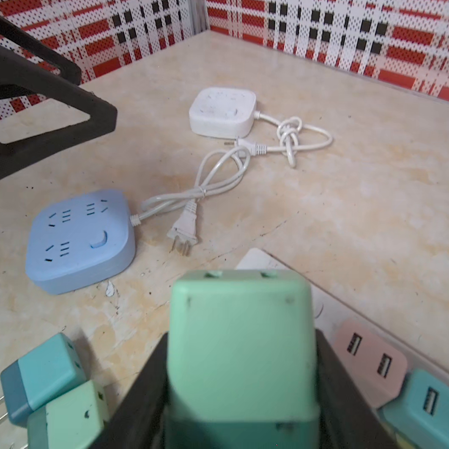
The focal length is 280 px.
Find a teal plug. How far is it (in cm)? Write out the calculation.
Position in the image: (45, 373)
Endpoints: (13, 362), (44, 404)
Size in the image = √((44 − 13)² + (404 − 362)²) = 52 px
Actual size ≈ 4.1 cm
Distance = focal length × actual size / size in the image = 280 × 4.1 / 52 = 22.1 cm
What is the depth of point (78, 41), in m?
0.597
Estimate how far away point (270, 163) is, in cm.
40.1
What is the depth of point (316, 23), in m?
0.621
